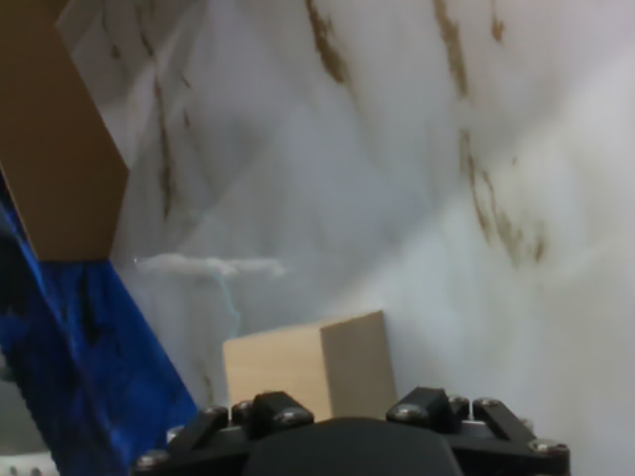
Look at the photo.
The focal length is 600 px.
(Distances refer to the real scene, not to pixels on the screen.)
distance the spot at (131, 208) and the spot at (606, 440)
33.3 cm
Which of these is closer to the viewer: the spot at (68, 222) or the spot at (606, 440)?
The spot at (606, 440)
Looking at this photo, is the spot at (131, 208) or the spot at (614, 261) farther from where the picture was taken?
The spot at (131, 208)
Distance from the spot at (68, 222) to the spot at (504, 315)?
29.4 cm
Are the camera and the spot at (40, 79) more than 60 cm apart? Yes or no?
No
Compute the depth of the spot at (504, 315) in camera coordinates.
27.9 cm
